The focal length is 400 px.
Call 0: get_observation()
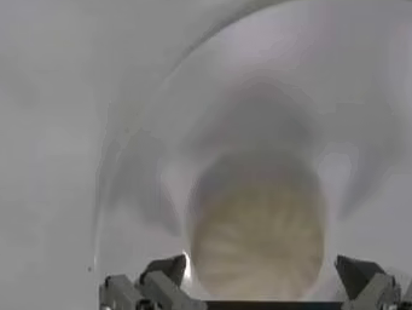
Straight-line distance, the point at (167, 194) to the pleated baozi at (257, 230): six centimetres.
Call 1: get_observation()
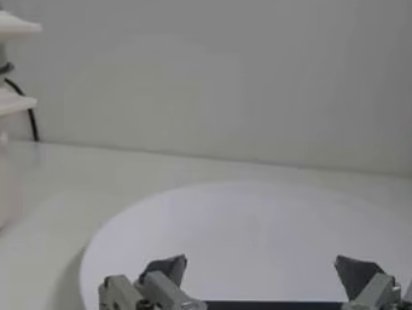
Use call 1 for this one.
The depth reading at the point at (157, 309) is fifteen centimetres.
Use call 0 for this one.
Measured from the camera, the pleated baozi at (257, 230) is twenty-six centimetres away.
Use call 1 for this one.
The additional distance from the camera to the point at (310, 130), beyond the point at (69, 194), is eleven centimetres.
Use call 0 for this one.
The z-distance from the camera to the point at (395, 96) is twenty-five centimetres.
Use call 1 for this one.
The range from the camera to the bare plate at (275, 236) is forty centimetres.
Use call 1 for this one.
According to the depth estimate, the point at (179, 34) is fifty-nine centimetres from the camera.
